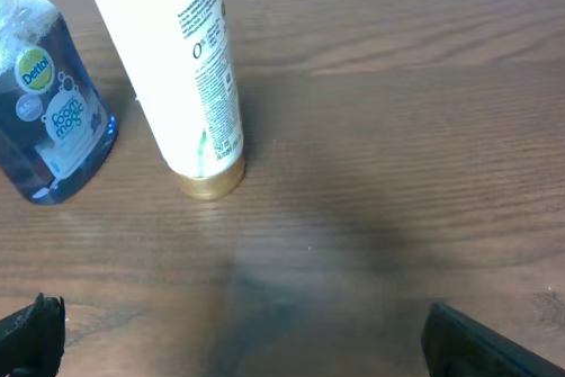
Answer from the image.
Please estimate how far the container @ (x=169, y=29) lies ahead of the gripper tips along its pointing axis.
7.2 centimetres
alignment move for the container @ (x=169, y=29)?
2.6 centimetres left / 7.1 centimetres up
